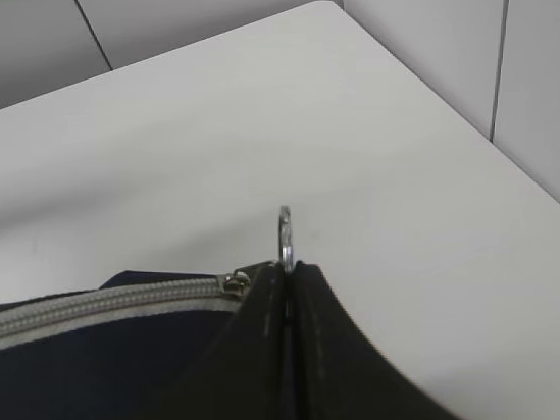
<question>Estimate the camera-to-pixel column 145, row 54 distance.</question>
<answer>Roughly 798 millimeters</answer>
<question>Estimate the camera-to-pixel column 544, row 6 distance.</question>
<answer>Roughly 355 millimeters</answer>
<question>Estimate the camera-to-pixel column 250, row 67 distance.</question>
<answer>Roughly 681 millimeters</answer>
